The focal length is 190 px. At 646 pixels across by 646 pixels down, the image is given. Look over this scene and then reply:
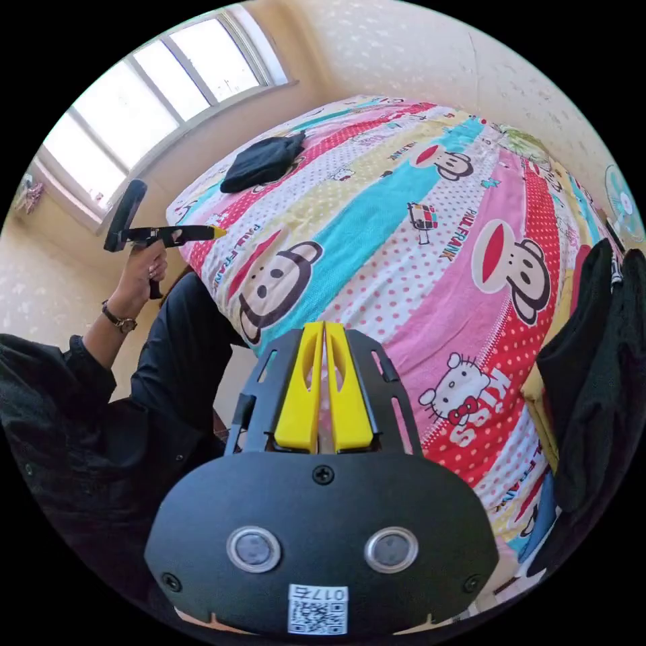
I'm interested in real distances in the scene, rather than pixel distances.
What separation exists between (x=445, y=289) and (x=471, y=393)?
14.7 cm

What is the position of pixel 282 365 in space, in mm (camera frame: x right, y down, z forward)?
(-19, 16, 86)

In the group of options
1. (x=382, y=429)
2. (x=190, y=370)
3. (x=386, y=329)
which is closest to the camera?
(x=382, y=429)

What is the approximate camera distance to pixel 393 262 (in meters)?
0.273

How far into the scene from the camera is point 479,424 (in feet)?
0.550

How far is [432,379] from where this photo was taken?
0.660 feet

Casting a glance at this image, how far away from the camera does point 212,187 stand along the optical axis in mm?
541

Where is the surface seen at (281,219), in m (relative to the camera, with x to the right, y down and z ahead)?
(-0.085, -0.231, 0.346)

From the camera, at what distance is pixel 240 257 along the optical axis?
339mm

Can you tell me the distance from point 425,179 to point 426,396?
0.466 m

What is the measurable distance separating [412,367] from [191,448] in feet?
1.353

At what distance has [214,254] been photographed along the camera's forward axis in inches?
14.57

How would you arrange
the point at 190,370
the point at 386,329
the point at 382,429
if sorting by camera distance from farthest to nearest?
the point at 190,370, the point at 386,329, the point at 382,429

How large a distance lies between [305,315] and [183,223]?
0.639 metres

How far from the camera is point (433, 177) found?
1.041ft

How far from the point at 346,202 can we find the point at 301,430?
15.62 inches

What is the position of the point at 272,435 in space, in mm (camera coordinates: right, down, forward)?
(-18, 38, 61)

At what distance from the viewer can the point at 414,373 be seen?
211 mm

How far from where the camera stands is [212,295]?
36.7 centimetres

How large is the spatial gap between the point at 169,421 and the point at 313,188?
58.3 centimetres

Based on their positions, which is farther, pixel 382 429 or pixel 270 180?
pixel 270 180

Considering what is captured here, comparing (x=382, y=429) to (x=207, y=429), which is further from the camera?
(x=207, y=429)

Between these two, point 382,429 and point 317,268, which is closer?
point 382,429
